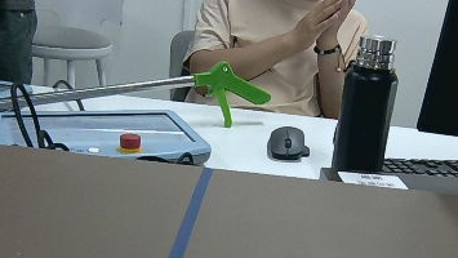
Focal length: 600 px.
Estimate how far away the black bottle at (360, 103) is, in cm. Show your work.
Actual size ~ 6.5 cm
Endpoints: (343, 100), (392, 109)
Apparent size = sqrt((392 - 343)**2 + (109 - 100)**2) = 50 px
Distance = focal length * actual size / apparent size = 600 * 6.5 / 50 = 78.0 cm
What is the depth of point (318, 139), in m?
1.119
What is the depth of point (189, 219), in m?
0.485
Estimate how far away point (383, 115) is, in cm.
77.1
